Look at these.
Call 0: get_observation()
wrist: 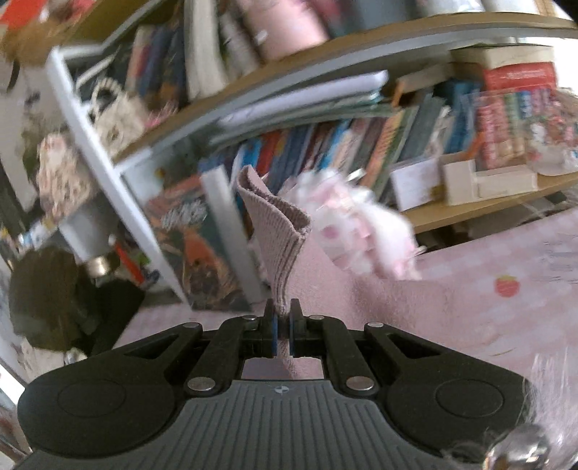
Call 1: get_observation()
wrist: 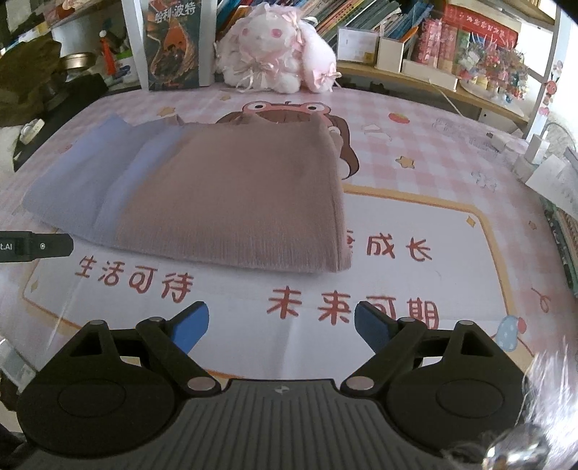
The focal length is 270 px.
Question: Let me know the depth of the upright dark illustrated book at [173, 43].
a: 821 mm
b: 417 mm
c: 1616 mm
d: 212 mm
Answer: b: 417 mm

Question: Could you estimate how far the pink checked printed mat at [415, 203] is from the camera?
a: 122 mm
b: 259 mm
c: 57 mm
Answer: b: 259 mm

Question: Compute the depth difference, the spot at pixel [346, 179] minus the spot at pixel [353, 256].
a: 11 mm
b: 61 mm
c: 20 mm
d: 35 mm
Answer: b: 61 mm

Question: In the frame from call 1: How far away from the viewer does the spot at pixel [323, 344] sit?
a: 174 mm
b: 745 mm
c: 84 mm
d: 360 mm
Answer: a: 174 mm

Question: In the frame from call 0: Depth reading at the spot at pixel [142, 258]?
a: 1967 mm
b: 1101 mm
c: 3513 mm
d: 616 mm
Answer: d: 616 mm

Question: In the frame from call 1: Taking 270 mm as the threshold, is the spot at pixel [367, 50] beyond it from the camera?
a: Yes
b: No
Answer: a: Yes

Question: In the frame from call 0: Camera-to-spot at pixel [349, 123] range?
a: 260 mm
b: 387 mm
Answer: b: 387 mm

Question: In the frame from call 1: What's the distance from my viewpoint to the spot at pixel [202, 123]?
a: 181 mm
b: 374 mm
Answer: b: 374 mm

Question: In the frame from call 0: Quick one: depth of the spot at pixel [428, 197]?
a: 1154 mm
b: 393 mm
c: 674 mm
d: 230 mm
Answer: b: 393 mm

